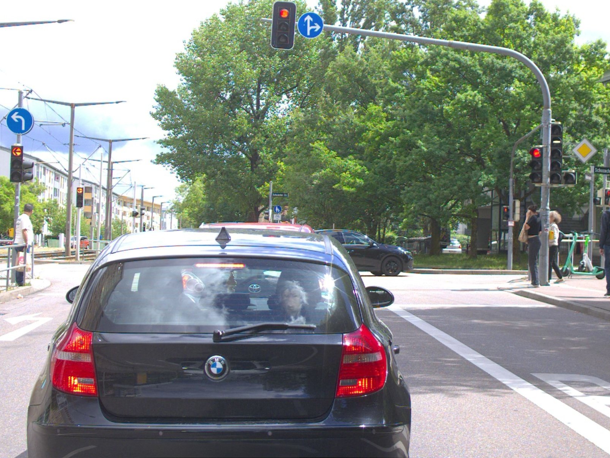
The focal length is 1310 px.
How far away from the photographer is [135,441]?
524cm

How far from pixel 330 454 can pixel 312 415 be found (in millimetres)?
178

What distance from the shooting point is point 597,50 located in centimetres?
5768

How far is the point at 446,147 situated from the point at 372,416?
50978 mm

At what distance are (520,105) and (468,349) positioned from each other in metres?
42.4

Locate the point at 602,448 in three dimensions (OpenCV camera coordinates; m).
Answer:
(1.99, 1.46, 8.78)

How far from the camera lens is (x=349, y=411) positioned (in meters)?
5.28

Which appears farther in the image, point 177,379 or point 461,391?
point 461,391

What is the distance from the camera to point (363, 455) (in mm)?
5438

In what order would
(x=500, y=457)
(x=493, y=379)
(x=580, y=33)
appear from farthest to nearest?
(x=580, y=33)
(x=493, y=379)
(x=500, y=457)

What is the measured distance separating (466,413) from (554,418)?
677 millimetres

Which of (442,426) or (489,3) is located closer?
(442,426)

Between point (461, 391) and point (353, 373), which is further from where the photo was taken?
point (461, 391)

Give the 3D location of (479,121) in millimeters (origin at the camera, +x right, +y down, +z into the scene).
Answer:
(7491, -4575, 56321)

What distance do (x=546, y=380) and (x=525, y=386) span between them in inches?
21.5

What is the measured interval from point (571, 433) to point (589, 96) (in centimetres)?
4998

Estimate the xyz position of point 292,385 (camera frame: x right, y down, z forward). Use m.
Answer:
(-0.05, 0.64, 5.35)

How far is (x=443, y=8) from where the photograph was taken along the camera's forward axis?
69486 millimetres

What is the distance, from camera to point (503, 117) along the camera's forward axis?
187ft

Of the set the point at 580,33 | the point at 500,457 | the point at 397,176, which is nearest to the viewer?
the point at 500,457

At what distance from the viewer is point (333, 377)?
5.39 metres

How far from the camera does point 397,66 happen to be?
73344 mm

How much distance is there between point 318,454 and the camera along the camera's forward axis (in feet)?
17.0
